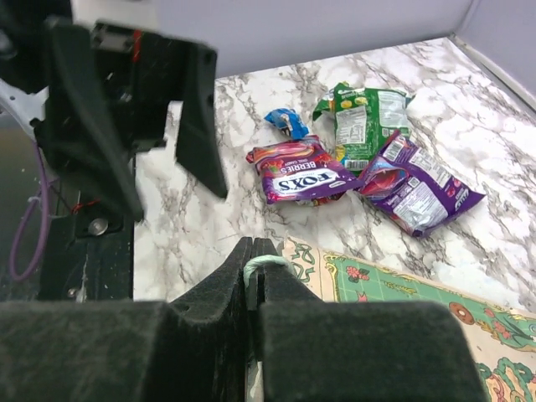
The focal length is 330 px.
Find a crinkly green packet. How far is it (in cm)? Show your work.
Pixel: (367, 113)
Endpoints: (336, 137), (399, 90)
Size in pixels = sqrt((399 - 336)^2 + (137 - 90)^2) = 79 px
True size ≈ 12.2 cm
Depth = focal length * true size / size in pixels = 330 * 12.2 / 79 = 51.0 cm
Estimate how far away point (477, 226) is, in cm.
46.0
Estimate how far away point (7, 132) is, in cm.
63.9
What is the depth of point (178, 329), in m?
0.03
